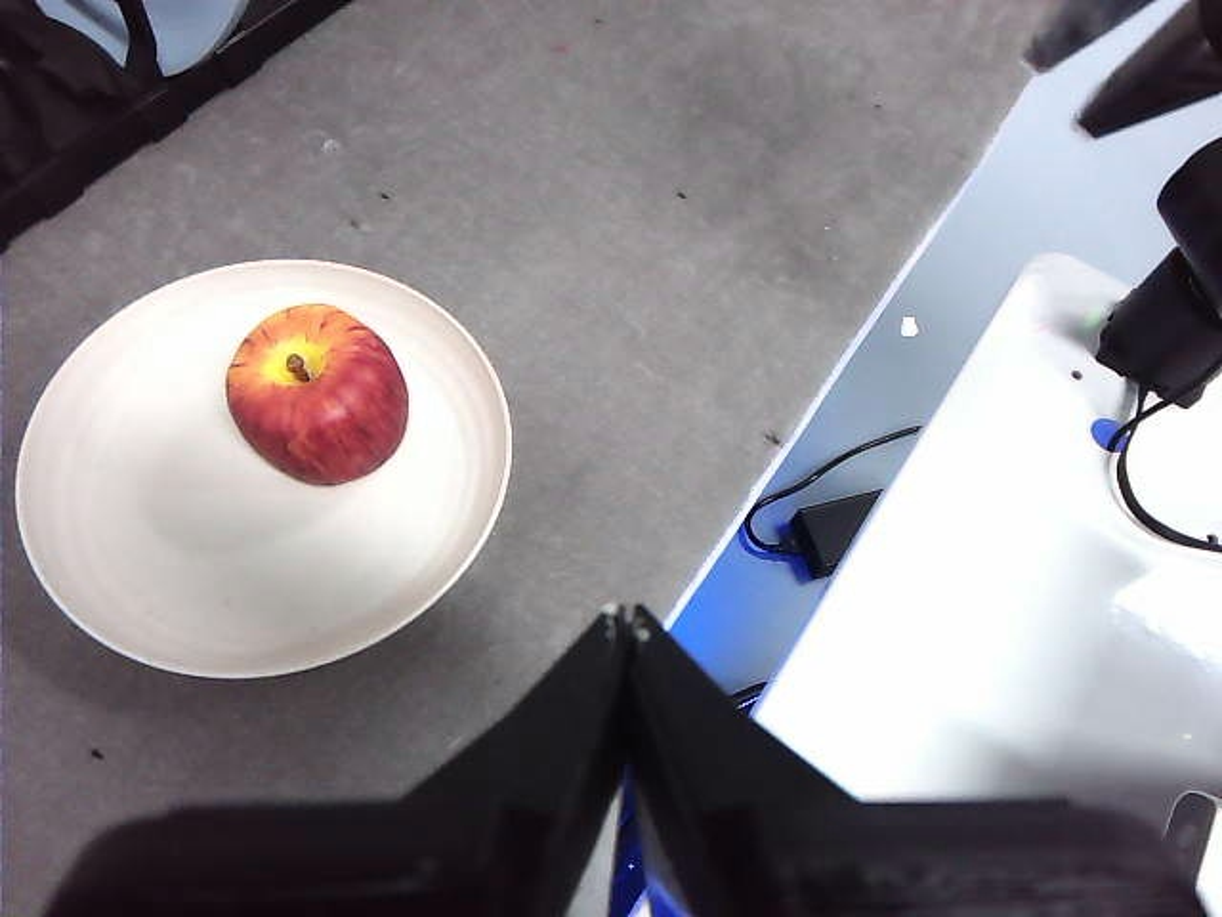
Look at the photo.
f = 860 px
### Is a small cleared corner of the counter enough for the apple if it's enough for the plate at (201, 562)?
yes

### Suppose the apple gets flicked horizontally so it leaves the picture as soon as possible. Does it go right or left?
left

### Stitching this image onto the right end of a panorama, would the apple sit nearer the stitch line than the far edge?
yes

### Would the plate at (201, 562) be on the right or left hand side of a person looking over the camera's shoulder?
left

